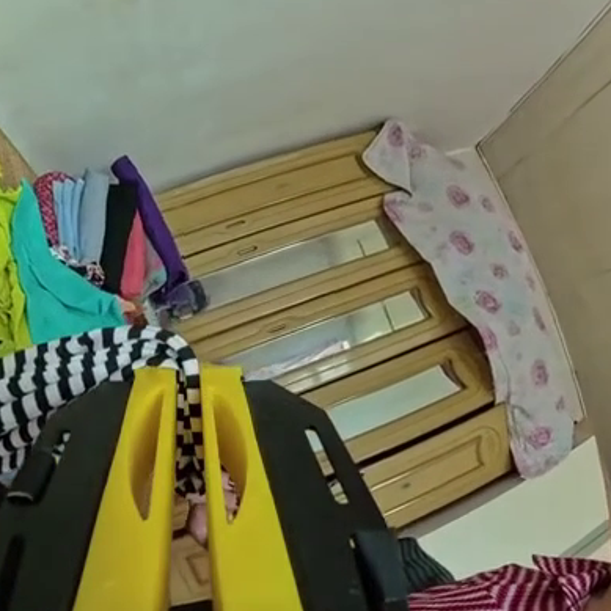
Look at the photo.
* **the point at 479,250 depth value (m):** 2.74
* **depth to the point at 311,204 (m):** 2.67
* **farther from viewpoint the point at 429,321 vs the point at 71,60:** point at 429,321
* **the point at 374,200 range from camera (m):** 2.75
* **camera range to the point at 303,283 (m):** 2.57
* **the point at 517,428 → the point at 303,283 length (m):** 1.54
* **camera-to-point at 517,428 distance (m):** 2.47
